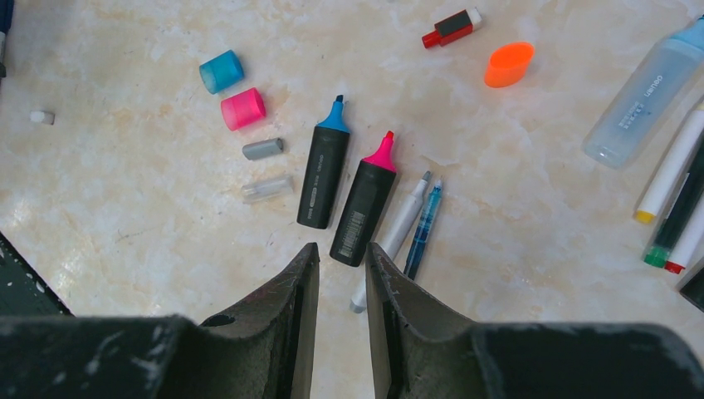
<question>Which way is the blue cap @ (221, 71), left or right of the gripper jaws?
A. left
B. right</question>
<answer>A</answer>
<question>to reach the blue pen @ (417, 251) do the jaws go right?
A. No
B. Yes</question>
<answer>B</answer>
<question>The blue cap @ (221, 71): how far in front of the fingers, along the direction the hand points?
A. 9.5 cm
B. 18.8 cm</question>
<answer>B</answer>
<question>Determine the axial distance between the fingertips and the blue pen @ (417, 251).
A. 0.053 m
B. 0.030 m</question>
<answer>A</answer>
